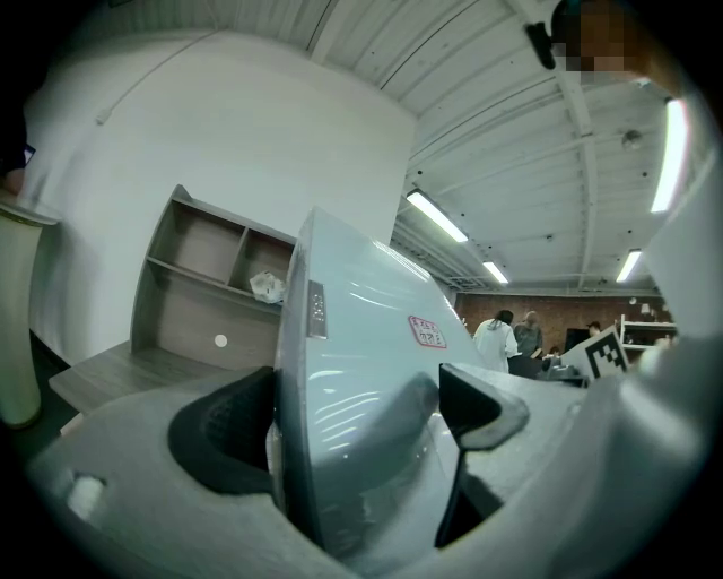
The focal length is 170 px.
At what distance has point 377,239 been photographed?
3.005 ft

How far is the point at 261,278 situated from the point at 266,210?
33.5 centimetres

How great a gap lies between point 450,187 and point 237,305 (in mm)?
2498

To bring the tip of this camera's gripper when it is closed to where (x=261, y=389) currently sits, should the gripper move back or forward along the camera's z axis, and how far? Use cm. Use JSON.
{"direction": "back", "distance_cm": 4.2}

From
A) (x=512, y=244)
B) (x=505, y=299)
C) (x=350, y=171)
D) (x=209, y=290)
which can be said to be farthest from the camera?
(x=505, y=299)

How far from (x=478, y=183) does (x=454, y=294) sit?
411.0 cm

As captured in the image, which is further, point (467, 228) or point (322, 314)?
point (467, 228)

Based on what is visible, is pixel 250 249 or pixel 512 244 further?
pixel 512 244

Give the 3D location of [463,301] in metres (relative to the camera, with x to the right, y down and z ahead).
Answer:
(3.244, 0.462, 4.981)

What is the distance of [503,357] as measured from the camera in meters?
1.414

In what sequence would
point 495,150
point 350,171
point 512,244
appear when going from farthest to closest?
point 512,244 > point 495,150 > point 350,171

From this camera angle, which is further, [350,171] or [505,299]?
[505,299]

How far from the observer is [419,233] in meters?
3.126

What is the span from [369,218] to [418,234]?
8.340 ft

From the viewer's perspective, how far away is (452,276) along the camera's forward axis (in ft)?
14.991

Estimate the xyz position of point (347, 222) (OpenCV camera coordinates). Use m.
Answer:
(-0.074, -0.325, 0.823)

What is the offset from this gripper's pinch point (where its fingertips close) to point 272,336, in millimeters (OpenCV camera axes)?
(-379, 153, 538)

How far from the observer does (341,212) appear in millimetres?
808

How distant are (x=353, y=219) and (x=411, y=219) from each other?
2.323 m

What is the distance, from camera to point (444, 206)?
2304 mm

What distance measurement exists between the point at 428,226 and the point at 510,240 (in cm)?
152.0

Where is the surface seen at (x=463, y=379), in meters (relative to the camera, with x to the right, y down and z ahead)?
(0.049, 0.045, 0.069)

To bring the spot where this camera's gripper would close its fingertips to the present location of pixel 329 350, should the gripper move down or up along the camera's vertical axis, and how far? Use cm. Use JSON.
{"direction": "up", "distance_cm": 2.3}

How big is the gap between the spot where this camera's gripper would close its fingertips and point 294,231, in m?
0.726

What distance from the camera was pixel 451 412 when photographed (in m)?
0.074

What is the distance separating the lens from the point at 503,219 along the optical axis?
2062mm

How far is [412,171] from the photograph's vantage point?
6.094ft
